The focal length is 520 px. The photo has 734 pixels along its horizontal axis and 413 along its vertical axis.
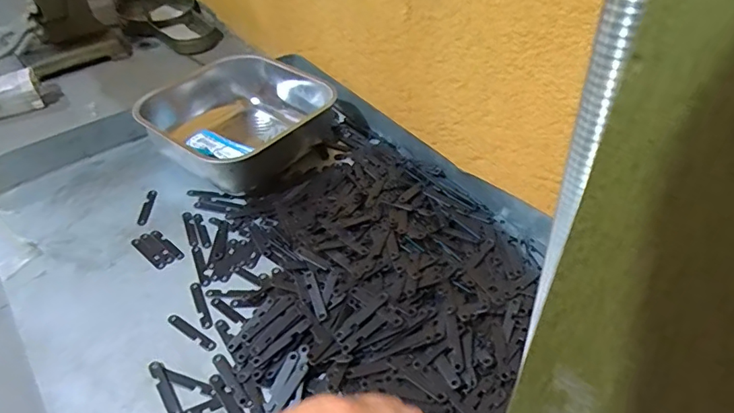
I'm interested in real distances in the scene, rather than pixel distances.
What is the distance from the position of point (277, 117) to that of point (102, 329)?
340mm

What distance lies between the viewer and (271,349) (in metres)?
0.389

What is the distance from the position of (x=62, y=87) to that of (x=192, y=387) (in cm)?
224.6

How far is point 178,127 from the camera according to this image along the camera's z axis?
602mm

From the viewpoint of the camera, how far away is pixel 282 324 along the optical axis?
40.3 cm

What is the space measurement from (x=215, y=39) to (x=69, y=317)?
7.428 ft

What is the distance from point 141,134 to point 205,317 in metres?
0.276

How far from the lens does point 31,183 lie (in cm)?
54.7

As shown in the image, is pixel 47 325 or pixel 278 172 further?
pixel 278 172

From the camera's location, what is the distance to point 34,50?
7.042 feet

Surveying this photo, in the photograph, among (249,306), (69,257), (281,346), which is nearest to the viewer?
(281,346)

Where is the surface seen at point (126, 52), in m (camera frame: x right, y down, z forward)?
(-1.061, -0.680, 2.309)

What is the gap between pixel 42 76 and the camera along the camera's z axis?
217.5 cm

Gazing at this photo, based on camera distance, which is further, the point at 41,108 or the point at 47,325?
the point at 41,108

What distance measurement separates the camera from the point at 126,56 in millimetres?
2283

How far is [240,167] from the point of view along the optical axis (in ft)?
1.634

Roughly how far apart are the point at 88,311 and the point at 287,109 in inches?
13.30

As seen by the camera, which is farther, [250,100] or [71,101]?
[71,101]

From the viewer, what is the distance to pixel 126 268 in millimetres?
472

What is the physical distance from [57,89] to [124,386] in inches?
86.31

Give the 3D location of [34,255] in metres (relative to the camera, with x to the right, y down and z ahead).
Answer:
(-0.306, 0.046, 0.480)

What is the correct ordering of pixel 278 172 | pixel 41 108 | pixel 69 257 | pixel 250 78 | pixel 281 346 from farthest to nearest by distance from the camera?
pixel 41 108, pixel 250 78, pixel 278 172, pixel 69 257, pixel 281 346

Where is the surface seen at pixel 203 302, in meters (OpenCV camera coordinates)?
(-0.138, 0.081, 0.438)
